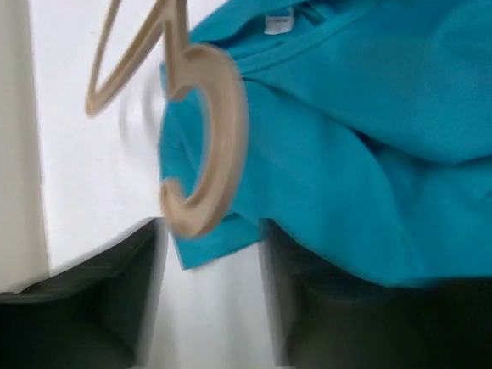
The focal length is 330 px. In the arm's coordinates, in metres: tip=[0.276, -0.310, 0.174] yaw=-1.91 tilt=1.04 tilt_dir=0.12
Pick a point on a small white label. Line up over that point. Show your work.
Small white label: pixel (280, 22)
Going straight down, the gripper lands at: (316, 209)
Error right in the picture ≈ -0.039 m
Error up in the picture ≈ 0.160 m
Picture right, in the arm's axes = (cos(yaw), sin(yaw)) = (cos(-1.91), sin(-1.91)) = (-0.333, -0.943)
Picture up, in the arm's axes = (-sin(yaw), cos(yaw)) = (0.943, -0.333)
Move = error right × picture right + error up × picture up = -0.039 × (-0.333, -0.943) + 0.160 × (0.943, -0.333) = (0.164, -0.017) m
Target = tip + move = (0.276, -0.310) + (0.164, -0.017) = (0.440, -0.327) m
Length of the move = √(0.164² + (-0.017)²) = 0.165 m
Lined up before the move (within 0.02 m)? 0.165 ≥ 0.02, so no
